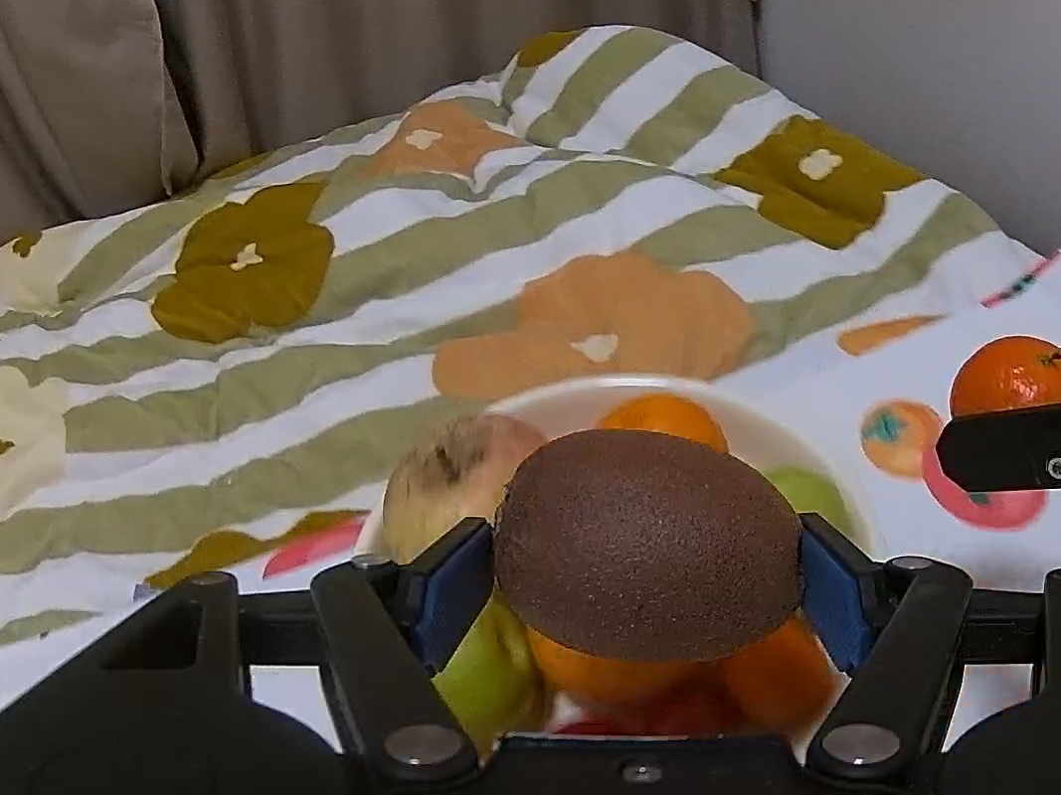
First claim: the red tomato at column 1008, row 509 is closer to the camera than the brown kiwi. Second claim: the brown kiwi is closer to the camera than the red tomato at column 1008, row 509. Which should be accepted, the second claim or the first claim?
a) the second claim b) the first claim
a) the second claim
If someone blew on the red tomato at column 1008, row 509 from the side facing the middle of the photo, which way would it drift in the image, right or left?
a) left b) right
b) right
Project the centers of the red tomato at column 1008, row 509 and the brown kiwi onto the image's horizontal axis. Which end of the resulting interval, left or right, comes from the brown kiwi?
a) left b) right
a) left
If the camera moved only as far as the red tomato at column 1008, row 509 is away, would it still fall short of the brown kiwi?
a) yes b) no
b) no
